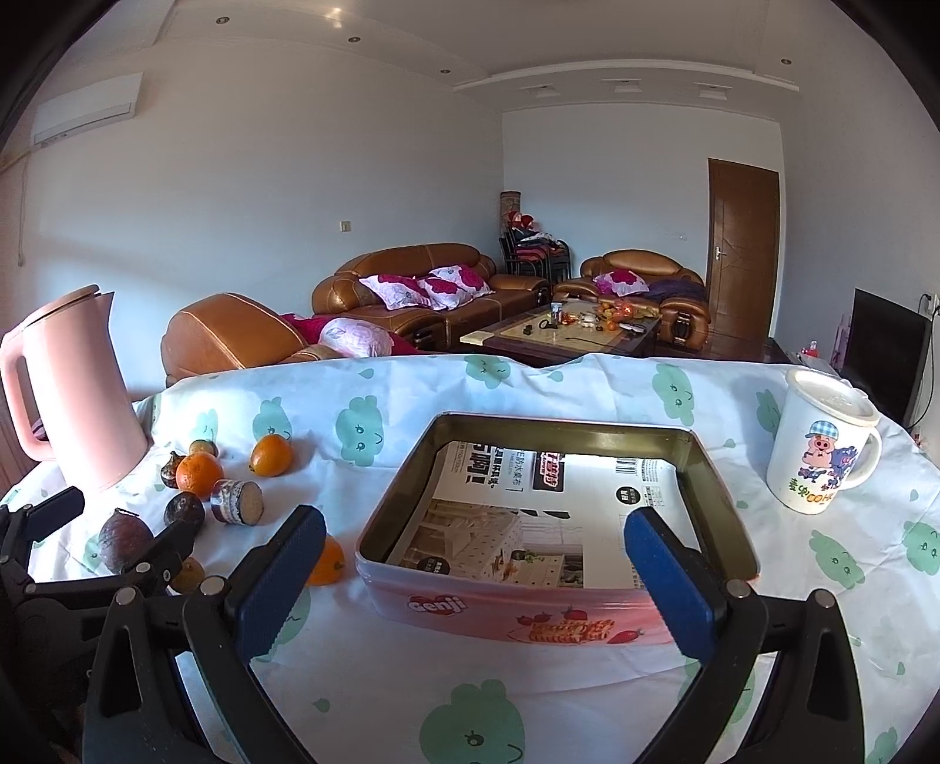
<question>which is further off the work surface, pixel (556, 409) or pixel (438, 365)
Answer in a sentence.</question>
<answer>Pixel (438, 365) is higher.</answer>
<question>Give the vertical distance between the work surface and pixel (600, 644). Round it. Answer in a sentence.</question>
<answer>It's 0 inches up.</answer>
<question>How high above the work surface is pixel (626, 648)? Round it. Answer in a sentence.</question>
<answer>It's 0 inches up.</answer>
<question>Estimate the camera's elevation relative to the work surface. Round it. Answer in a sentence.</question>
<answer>It's 7 inches up.</answer>
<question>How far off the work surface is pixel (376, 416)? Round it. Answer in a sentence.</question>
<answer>Its height is 1 inch.</answer>
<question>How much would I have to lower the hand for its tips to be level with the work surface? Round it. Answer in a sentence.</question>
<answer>The tips are 3 inches up.</answer>
